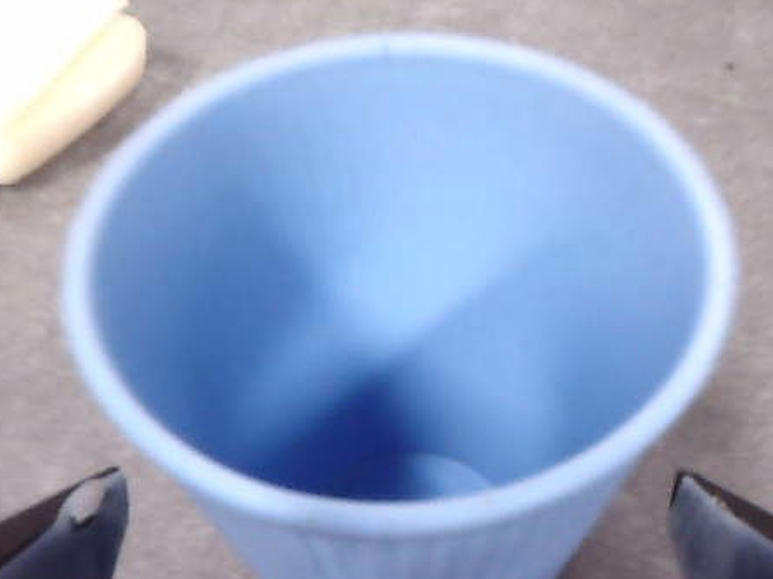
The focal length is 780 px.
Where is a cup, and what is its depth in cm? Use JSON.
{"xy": [398, 289], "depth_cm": 14.6}
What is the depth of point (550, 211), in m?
0.124
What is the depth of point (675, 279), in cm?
10.4
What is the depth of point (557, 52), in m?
0.312
